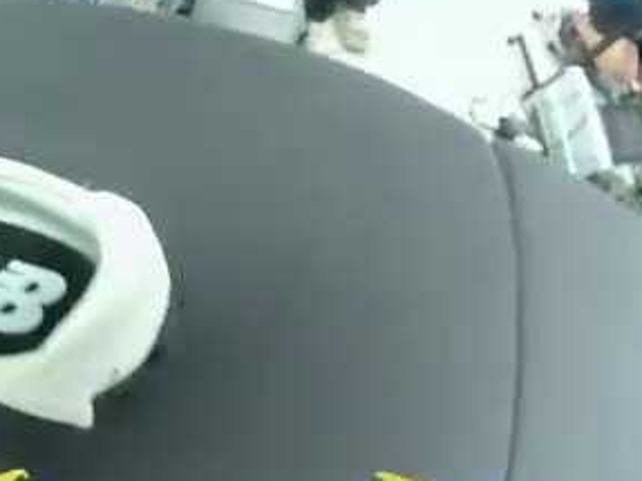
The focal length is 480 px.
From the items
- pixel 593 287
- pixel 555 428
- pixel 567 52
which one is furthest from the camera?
pixel 567 52

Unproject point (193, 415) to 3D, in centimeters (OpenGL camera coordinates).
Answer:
(-5.8, -8.2, -20.6)

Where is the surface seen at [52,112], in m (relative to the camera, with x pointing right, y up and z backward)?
(-0.140, 0.074, -0.220)

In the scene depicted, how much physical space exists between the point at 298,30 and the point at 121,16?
0.796 m

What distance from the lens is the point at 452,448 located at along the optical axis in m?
0.268

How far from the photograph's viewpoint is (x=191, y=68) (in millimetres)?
267

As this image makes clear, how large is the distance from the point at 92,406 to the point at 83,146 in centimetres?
13.4

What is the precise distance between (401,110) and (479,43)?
1.792 metres

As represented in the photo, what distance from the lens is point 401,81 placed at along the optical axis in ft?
4.925

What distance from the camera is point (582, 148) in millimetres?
1539

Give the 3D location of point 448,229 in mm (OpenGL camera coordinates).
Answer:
(87, 9, -315)

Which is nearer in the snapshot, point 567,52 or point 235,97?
point 235,97

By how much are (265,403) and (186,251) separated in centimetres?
8.6

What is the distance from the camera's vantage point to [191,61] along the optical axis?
0.268 metres

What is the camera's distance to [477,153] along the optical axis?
0.357 metres

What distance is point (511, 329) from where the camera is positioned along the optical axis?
31.8cm

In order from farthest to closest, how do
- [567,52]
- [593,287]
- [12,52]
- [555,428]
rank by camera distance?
1. [567,52]
2. [593,287]
3. [555,428]
4. [12,52]

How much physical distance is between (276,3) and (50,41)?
789 millimetres

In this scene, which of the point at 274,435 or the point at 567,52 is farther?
the point at 567,52

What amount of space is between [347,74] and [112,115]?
16.4 centimetres

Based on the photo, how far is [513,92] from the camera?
5.980 feet

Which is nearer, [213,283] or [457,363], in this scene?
[213,283]

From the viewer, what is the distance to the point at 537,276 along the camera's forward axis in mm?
349
